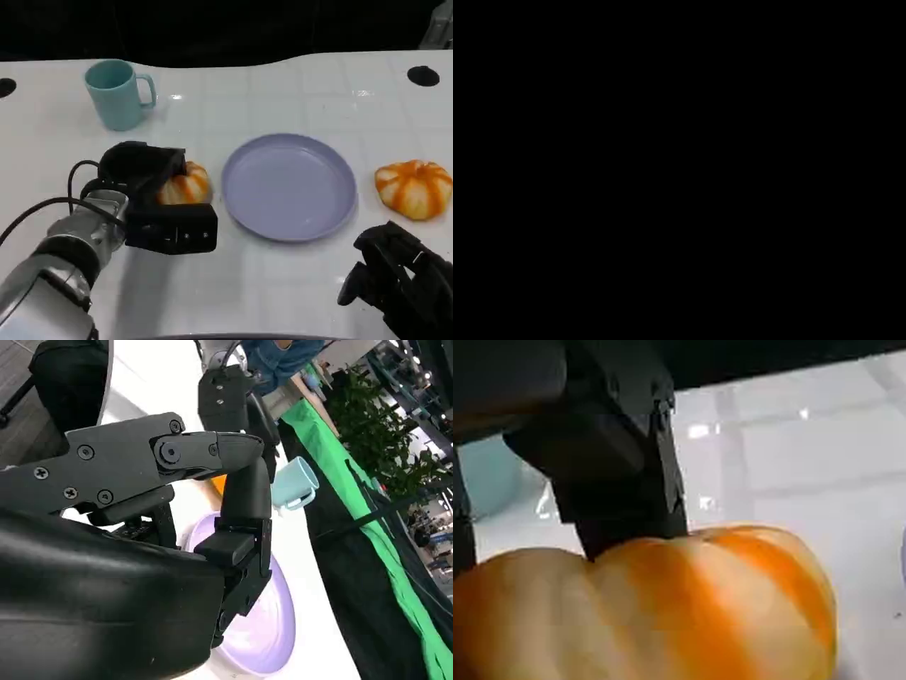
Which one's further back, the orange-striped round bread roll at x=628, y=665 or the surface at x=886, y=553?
Looks like the surface at x=886, y=553.
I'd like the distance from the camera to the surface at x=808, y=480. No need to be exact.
The depth is 12 inches.
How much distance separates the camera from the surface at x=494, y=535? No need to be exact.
It's roughly 11 inches from the lens.
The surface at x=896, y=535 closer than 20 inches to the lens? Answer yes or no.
yes
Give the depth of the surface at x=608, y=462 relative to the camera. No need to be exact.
About 5 inches from the camera.
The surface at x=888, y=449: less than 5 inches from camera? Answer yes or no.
no
